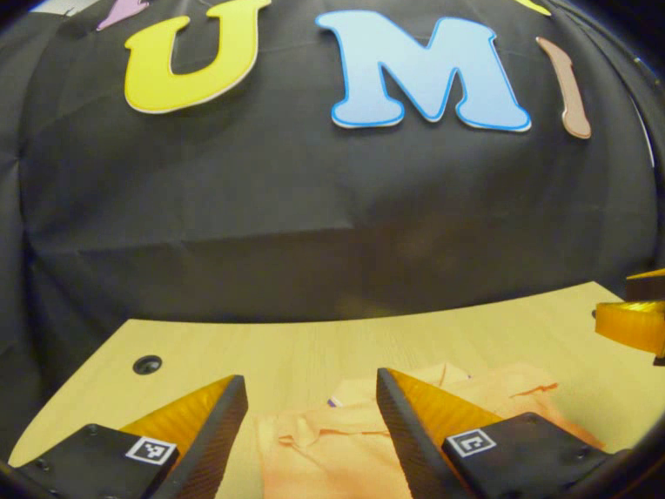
(1) How far is the spot at pixel <105, 208> located from the wooden tabletop at <289, 346>?
Solution: 483 millimetres
(2) How far is the spot at pixel <188, 317> located from the booth wall at <272, 224>?
Solution: 296 millimetres
(3) How far is the spot at pixel <268, 101> located from the spot at pixel <172, 283>?
Solution: 419 millimetres
(4) How far is the spot at pixel <237, 197> located from the spot at pixel <361, 402>?
Solution: 383 millimetres
(5) What's the z-distance of the wooden tabletop at <289, 346> from the camera?
Solution: 415 millimetres
(6) For this image, is the booth wall at <272, 224> less than 1000 millimetres away from the camera?
Solution: Yes
